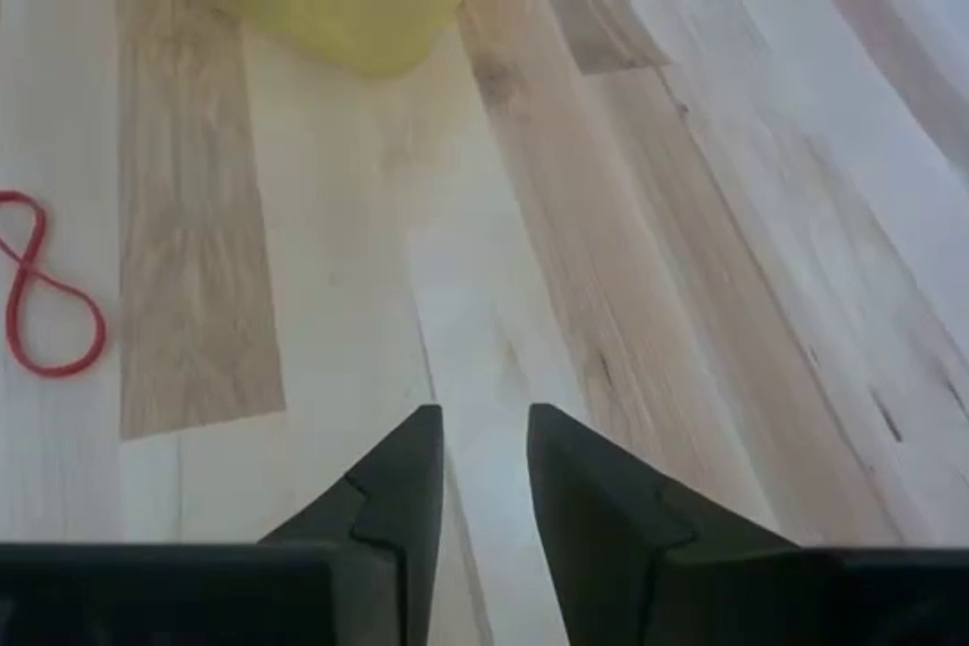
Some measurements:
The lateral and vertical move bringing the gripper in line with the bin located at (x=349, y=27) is 1.7 in to the left and 3.4 in up.
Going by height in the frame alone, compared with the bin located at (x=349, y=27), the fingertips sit lower.
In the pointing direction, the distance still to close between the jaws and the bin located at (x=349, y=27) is 6.2 in.
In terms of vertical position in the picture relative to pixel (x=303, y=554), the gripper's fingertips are further up.
